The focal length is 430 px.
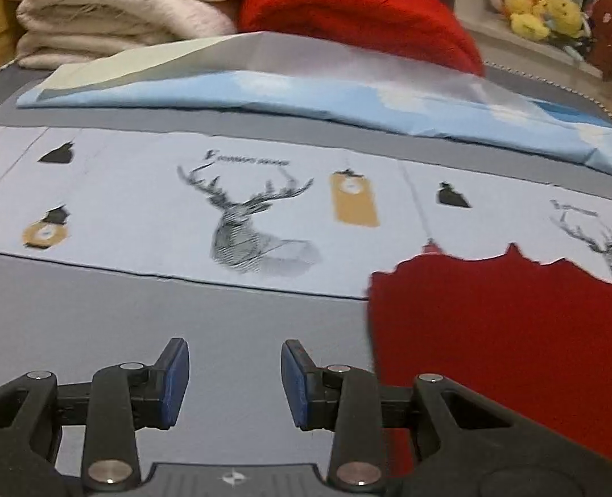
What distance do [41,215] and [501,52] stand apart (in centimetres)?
156.5

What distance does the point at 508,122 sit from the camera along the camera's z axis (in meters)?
0.92

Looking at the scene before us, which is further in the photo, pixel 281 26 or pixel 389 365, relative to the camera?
pixel 281 26

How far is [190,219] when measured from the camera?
52.8 cm

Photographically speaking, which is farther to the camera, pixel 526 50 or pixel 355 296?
pixel 526 50

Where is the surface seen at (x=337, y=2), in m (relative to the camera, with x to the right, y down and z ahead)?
(0.084, -0.517, 0.795)

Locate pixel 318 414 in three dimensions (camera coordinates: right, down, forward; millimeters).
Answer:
(4, 41, 101)

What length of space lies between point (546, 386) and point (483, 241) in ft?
0.82

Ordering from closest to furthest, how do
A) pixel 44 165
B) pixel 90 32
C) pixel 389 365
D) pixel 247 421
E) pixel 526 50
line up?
pixel 247 421 < pixel 389 365 < pixel 44 165 < pixel 90 32 < pixel 526 50

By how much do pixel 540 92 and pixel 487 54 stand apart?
0.26m

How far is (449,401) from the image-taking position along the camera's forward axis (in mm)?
92

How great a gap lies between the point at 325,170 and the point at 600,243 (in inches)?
21.21

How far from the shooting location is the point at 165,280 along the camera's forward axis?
447mm

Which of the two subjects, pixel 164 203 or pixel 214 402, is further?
pixel 164 203

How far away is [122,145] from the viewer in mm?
636

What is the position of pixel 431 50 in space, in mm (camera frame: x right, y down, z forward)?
(303, -450, 879)

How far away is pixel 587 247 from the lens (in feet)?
2.09

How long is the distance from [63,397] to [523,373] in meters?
0.46

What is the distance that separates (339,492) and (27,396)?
0.07 metres

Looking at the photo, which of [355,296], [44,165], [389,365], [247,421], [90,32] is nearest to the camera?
[247,421]

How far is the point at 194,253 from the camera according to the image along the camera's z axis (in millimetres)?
487

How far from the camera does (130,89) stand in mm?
749

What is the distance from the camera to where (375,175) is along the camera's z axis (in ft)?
2.22
